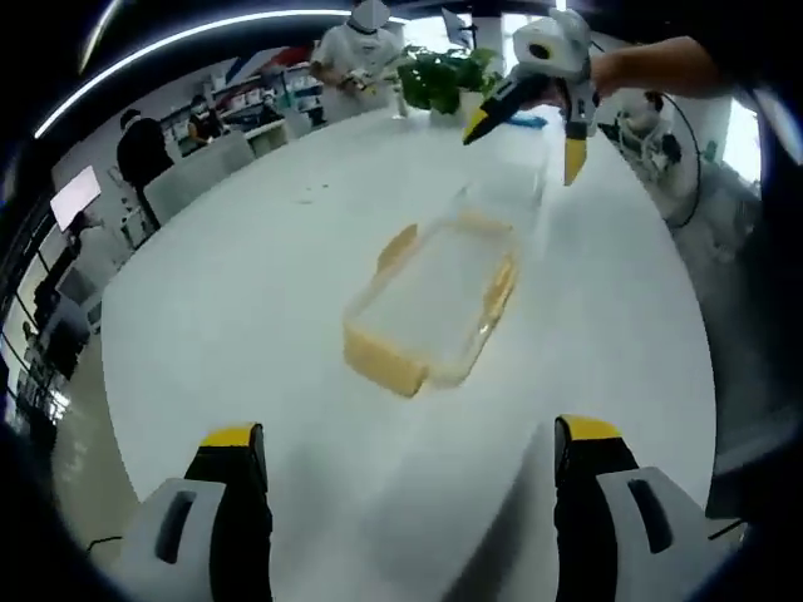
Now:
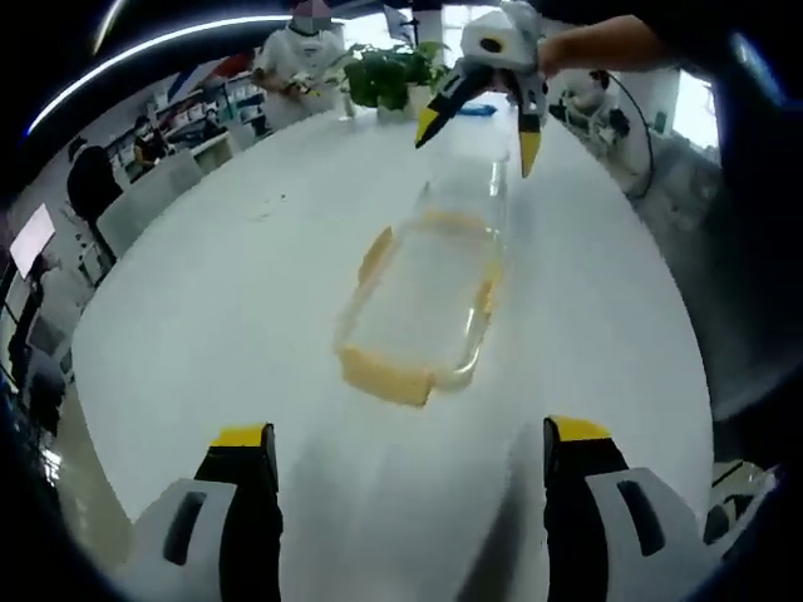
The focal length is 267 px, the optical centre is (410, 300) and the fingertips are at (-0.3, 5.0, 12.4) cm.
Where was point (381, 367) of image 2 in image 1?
[382, 354]
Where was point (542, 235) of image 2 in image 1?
[571, 246]
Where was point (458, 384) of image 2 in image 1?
[452, 379]
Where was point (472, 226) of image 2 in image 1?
[502, 229]
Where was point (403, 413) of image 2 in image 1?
[395, 400]
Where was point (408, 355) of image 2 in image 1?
[409, 346]
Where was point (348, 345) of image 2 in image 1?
[355, 330]
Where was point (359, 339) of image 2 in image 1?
[366, 325]
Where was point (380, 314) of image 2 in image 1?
[392, 304]
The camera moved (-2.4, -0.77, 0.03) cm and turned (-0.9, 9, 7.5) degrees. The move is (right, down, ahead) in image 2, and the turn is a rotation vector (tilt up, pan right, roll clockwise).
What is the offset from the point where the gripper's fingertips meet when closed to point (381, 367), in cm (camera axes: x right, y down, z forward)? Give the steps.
Same point in image 1: (382, 354)
Lens distortion: small
With the camera's turn undone = (382, 354) rotated by (0.9, -9, -7.5) degrees = (346, 357)
Parallax in x = 346 - 381 = -35 px
Pixels from centre = 346 - 410 = -64 px
Depth = (focal length · move right - pixels from centre · move ahead) / parallax = (267 · (-2.4) - (-64) · 0.03) / (-35) = (-640.8 - (-1.92)) / (-35) = -638.88 / (-35) = 18.3 cm
Right of the camera = (x - centre x) · depth / focal length = (381 - 410) · 18.3 / 267 = -2.0 cm
Down from the camera = (y - centre y) · depth / focal length = (367 - 300) · 18.3 / 267 = 4.6 cm
From the fingertips = (right, down, depth) - fingertips = (-2.0, 4.6, 18.3) - (-0.3, 5.0, 12.4) = (-1.7, -0.4, 5.9) cm
Between the fingers? no
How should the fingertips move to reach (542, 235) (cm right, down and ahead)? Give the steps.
Same point in image 1: (571, 246)
Lens distortion: too large to triangulate
Depth ≈ 27.0 cm
Right of the camera ≈ 15.1 cm
Down from the camera ≈ -7.4 cm
From the fingertips = (right, down, depth) - fingertips = (15.1, -7.4, 27.0) - (-0.3, 5.0, 12.4) = (15.4, -12.4, 14.6) cm
Between the fingers? no
